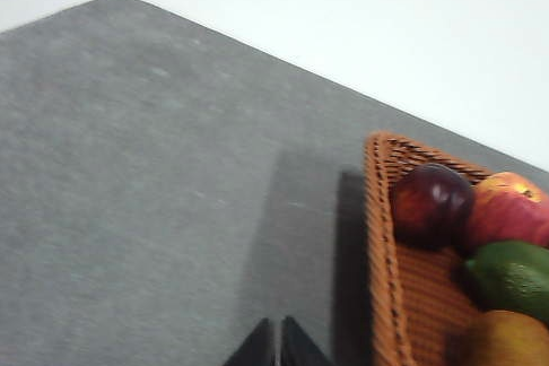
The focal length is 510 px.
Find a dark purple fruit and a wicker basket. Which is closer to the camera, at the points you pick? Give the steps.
Dark purple fruit: at (430, 206), depth ~ 36.9 cm
Wicker basket: at (394, 323), depth ~ 23.8 cm
Comparison: 23.8 < 36.9
Closer to the camera: wicker basket
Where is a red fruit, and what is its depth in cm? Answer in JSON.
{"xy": [510, 212], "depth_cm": 37.6}
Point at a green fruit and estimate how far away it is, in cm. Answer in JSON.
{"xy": [529, 280], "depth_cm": 34.0}
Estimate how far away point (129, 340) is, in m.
0.249
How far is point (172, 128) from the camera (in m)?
0.437
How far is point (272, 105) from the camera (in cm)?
56.5
